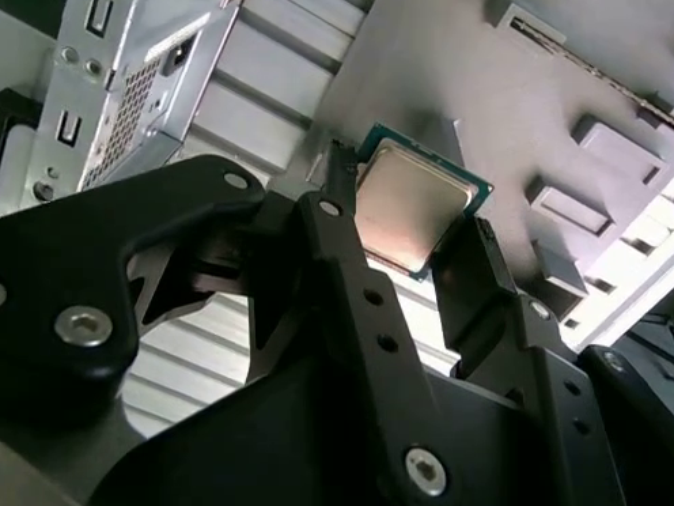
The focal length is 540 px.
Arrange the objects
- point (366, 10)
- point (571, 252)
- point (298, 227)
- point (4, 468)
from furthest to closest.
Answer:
1. point (571, 252)
2. point (366, 10)
3. point (298, 227)
4. point (4, 468)

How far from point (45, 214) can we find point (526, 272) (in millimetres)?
347

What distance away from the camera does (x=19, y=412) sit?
0.209 ft

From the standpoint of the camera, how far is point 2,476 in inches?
2.50

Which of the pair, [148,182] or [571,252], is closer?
[148,182]

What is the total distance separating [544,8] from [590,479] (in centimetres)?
28.0

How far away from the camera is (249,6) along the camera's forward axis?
304mm

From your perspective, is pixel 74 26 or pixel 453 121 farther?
pixel 453 121

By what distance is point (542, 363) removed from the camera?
0.10 m

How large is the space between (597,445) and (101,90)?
15.5 cm

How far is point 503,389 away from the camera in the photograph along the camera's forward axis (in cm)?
10.0

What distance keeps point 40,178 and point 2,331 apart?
0.13 metres

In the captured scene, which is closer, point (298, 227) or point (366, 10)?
point (298, 227)

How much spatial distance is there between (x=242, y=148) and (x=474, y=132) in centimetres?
14.9

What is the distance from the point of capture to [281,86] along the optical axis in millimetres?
327

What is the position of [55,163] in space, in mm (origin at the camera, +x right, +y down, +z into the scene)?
(-90, -28, 174)

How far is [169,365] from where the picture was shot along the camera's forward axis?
1.522ft

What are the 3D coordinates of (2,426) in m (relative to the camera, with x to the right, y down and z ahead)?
(-0.038, 0.020, 0.063)

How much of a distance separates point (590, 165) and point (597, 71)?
6.1 centimetres

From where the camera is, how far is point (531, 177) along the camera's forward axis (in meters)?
0.34

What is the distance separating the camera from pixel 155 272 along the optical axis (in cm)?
9.5

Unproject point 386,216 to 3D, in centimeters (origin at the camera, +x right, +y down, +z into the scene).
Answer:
(1.4, -1.0, 15.0)

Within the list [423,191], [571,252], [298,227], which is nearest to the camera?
[298,227]
